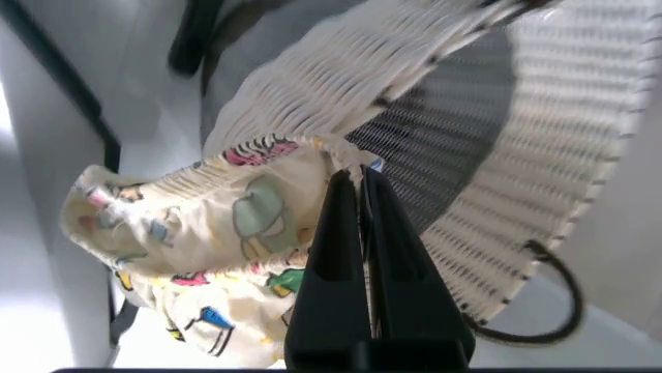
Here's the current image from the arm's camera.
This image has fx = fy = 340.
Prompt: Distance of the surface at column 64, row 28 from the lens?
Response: Around 41.3cm

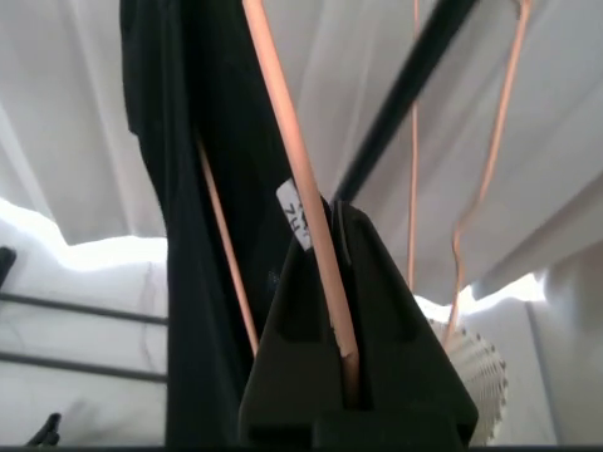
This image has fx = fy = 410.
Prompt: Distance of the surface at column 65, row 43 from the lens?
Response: Around 61.6cm

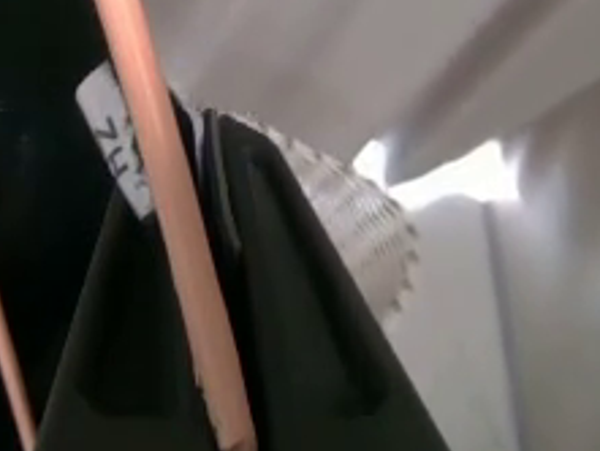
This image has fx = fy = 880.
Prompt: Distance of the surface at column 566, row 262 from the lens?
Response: Around 147.9cm

